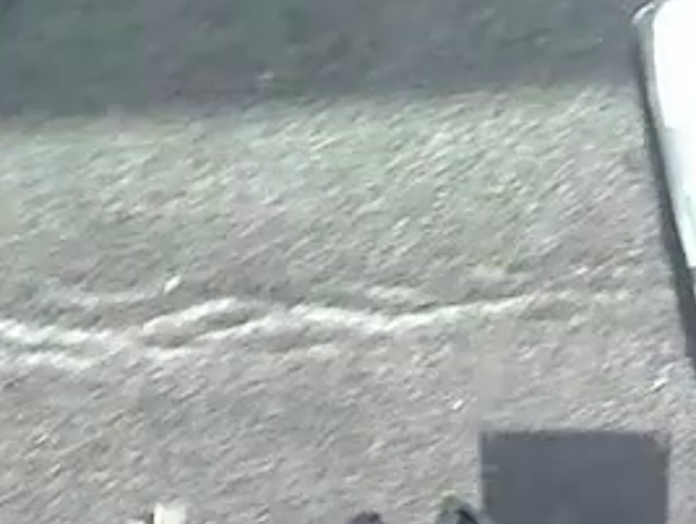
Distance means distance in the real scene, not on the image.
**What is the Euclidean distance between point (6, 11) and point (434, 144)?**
About 8 cm.

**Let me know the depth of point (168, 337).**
About 22 cm.

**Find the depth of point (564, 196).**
About 22 cm.

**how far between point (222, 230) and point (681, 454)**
About 10 cm.

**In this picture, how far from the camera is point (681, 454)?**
About 23 cm.

